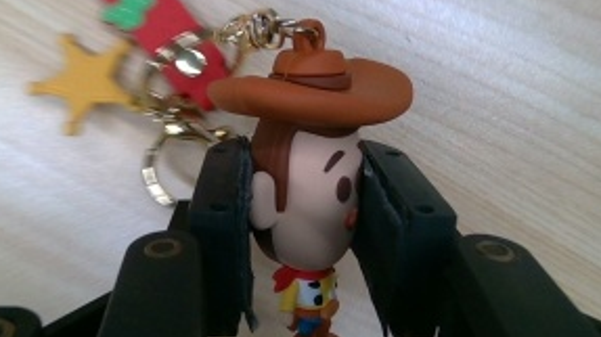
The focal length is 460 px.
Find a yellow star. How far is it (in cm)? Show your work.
Pixel: (84, 84)
Edge pixels: (32, 84), (118, 84)
Size in the image = 118 - 32 = 86 px
Actual size ≈ 2.3 cm
Distance from the camera = focal length × actual size / size in the image = 460 × 2.3 / 86 = 12.3 cm
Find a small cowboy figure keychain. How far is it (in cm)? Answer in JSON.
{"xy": [325, 93], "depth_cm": 8.3}
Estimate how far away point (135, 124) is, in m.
0.13
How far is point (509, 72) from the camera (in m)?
0.13
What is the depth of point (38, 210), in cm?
13.2
